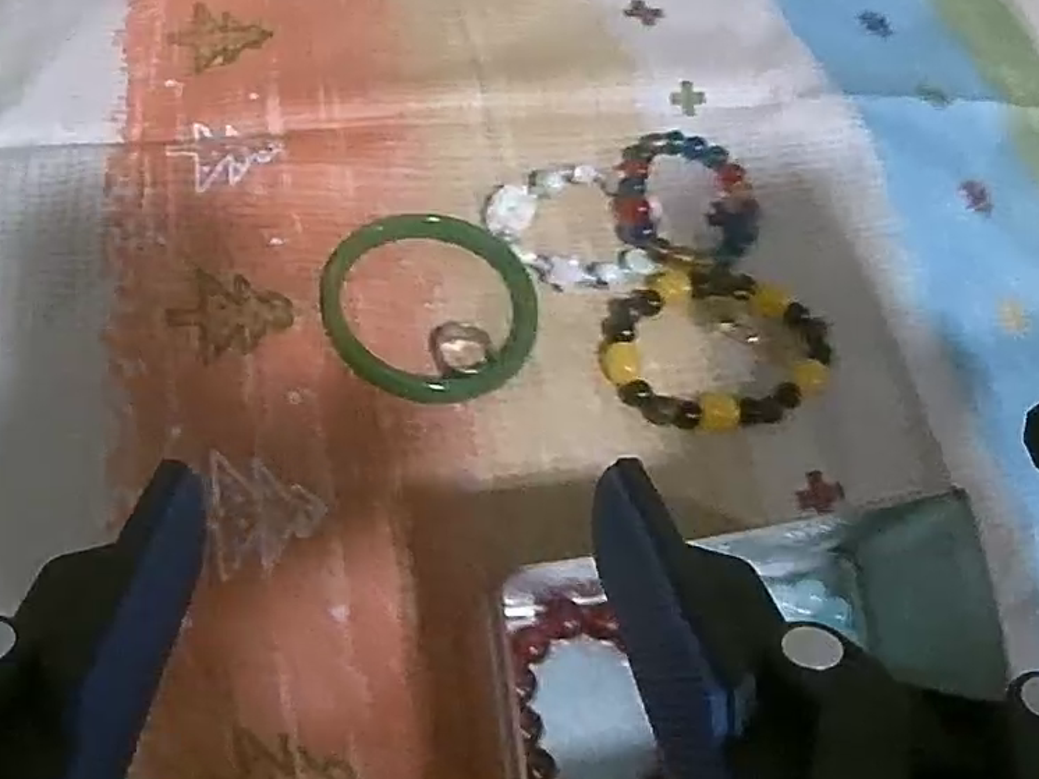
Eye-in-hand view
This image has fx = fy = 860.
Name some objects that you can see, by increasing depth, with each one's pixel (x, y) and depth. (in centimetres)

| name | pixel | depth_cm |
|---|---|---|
| green bangle | [451, 389] | 27.2 |
| yellow black bead bracelet | [619, 358] | 28.1 |
| multicolored bead bracelet | [510, 211] | 31.1 |
| multicolored bead bracelet | [734, 213] | 31.8 |

